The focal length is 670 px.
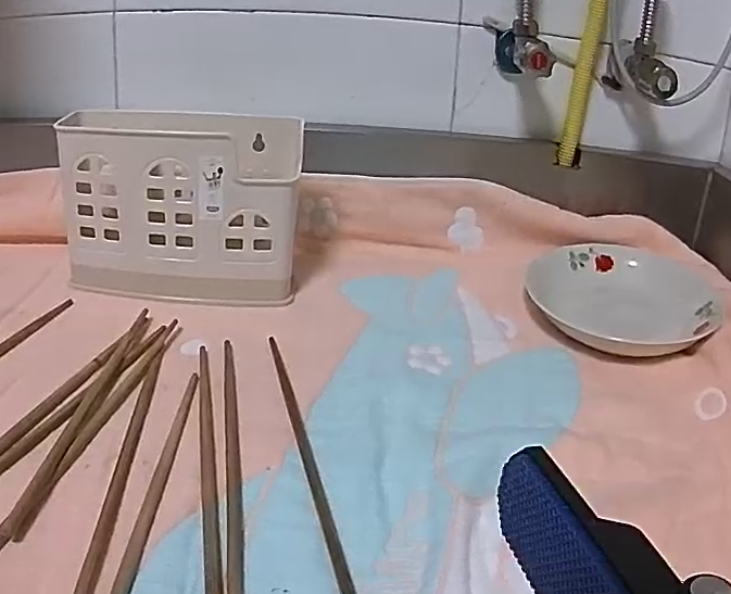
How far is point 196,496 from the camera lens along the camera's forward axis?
1.136ft

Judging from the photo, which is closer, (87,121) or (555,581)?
(555,581)

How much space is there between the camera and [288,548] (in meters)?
0.322

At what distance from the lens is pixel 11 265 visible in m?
0.549

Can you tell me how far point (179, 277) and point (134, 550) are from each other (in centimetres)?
26.9

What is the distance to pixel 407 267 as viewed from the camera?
63.2cm

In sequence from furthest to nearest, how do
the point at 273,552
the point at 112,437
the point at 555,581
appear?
the point at 112,437, the point at 273,552, the point at 555,581

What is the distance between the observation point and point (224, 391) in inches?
17.18

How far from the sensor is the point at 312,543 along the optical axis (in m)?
0.327

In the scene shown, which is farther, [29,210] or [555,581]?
[29,210]

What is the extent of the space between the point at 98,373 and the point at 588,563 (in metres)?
0.408

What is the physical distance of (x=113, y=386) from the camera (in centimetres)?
41.9

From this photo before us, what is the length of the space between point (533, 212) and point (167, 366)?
0.382 m

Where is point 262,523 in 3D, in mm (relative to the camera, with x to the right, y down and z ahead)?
(-51, 120, 335)

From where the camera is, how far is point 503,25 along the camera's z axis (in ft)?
1.966

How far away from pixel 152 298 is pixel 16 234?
0.184 metres

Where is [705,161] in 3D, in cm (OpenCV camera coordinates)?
(39.0, -14.3, 67.4)
